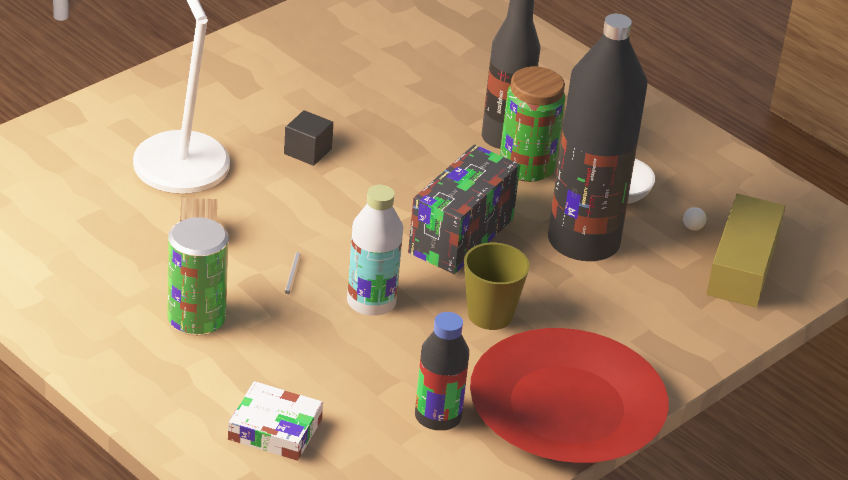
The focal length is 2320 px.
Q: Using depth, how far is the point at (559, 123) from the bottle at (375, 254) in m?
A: Approximately 0.36 m.
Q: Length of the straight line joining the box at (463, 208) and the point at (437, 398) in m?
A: Approximately 0.29 m.
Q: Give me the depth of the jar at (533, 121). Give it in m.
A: Approximately 2.80 m.
